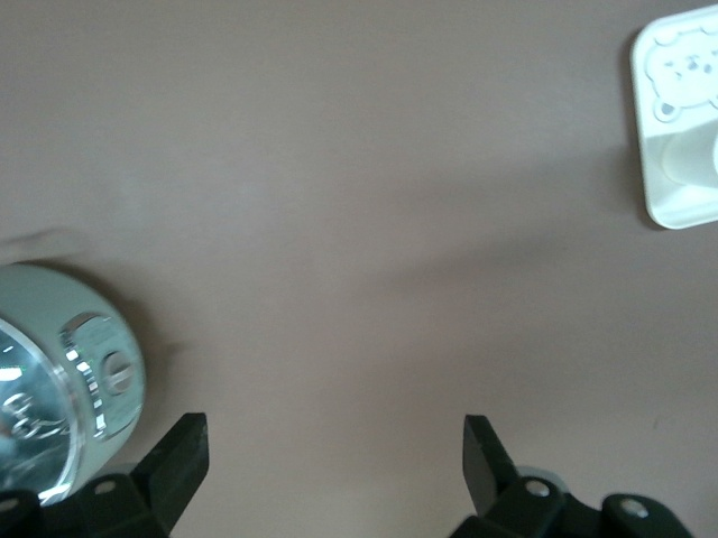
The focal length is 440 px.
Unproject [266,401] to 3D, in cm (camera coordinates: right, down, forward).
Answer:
(-11.4, 15.2, 51.4)

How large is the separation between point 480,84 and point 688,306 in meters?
0.358

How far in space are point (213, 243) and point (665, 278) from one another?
1.708 feet

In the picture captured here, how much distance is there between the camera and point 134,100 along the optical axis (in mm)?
450

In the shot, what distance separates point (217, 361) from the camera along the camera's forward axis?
503 mm

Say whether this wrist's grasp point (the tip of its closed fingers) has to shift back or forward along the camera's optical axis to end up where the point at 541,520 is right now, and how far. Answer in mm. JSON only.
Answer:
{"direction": "back", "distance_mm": 71}

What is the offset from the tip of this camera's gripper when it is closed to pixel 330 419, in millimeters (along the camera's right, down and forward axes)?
(-28, 113, 356)

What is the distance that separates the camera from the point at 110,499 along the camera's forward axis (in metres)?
0.101

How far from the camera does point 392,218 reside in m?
0.481

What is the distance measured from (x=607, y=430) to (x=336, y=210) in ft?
1.411

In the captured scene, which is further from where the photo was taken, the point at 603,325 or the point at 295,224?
the point at 603,325

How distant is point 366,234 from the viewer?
1.586 ft

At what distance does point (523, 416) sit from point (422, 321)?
176mm

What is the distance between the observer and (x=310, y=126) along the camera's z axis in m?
0.461

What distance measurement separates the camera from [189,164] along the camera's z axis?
463 mm

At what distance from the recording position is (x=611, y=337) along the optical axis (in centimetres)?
51.4

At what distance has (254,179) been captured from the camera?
0.469 m

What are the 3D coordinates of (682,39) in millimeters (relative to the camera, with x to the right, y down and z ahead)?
(336, -246, 454)

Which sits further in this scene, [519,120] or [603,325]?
[603,325]

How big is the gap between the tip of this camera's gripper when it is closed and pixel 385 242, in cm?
33.8

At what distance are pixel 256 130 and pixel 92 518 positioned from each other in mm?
423

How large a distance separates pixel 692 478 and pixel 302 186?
60.8 cm

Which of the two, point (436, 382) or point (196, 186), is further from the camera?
point (436, 382)

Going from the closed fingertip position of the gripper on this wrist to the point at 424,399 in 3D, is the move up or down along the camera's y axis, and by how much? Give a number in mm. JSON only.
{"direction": "down", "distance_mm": 88}

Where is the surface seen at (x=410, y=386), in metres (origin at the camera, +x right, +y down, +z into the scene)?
(0.056, 0.133, 0.516)
